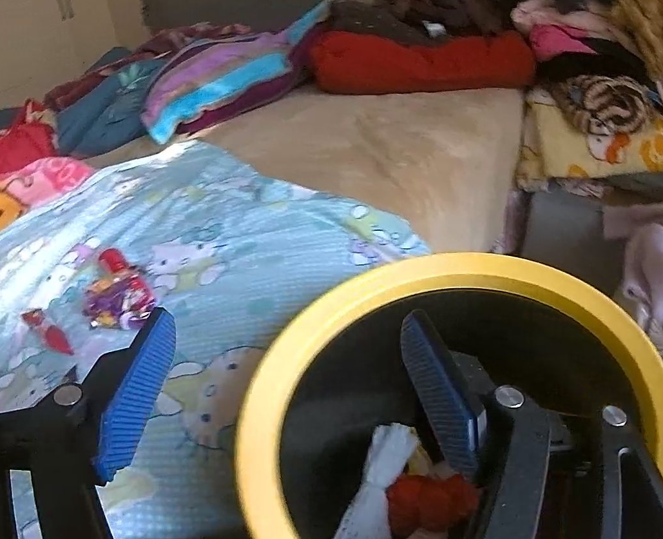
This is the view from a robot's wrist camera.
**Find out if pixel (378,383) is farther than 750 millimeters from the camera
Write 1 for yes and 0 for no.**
0

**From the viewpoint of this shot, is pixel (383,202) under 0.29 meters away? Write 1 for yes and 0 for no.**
0

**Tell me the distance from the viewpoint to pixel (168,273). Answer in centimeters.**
Approximately 38.7 centimeters.

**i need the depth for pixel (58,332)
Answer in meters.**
Approximately 0.315 meters.

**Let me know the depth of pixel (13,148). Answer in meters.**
Approximately 0.686 meters.

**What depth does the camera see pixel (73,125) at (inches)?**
Approximately 30.4 inches.

